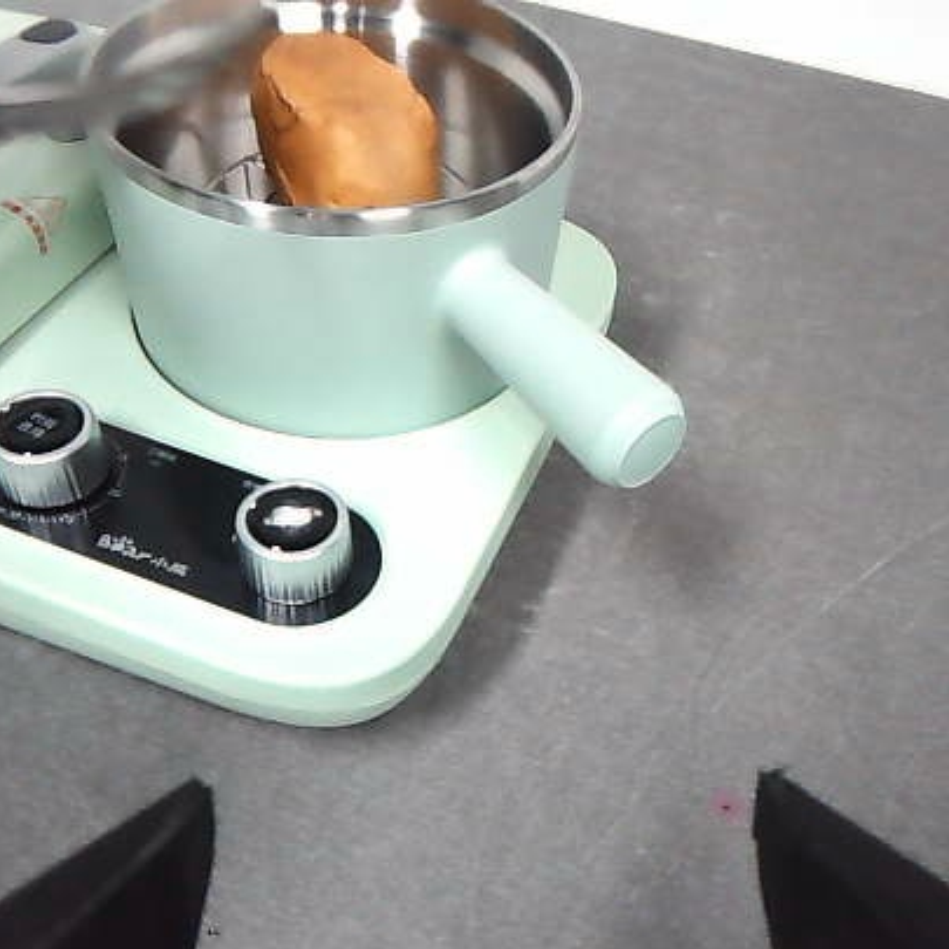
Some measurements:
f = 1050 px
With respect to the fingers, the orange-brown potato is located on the left.
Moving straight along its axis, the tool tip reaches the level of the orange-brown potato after twenty-six centimetres.
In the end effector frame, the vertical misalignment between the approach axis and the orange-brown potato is eight centimetres up.
